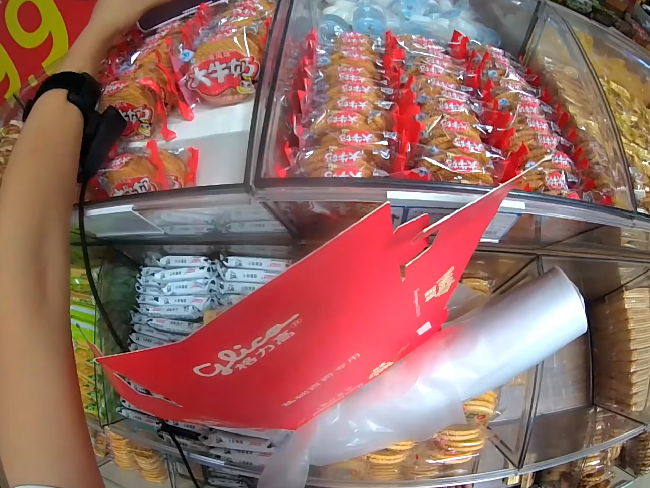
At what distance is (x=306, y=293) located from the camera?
12.4 centimetres

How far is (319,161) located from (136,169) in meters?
0.172

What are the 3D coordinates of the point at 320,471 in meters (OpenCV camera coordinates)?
(-0.010, 0.423, 0.468)

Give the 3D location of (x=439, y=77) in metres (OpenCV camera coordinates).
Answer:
(0.119, -0.178, 0.278)

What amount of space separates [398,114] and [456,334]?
8.84 inches

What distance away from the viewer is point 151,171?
9.89 inches

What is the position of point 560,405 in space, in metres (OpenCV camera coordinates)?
(0.476, 0.314, 0.426)

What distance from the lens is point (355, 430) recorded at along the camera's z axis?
29.2 centimetres

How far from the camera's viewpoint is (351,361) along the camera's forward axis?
0.763 ft

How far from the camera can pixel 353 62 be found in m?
0.300

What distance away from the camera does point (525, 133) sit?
239mm

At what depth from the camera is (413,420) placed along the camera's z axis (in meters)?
0.283

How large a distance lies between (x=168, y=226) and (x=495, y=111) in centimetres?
43.8

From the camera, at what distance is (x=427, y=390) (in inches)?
10.78

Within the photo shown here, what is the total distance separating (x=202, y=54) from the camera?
227 mm
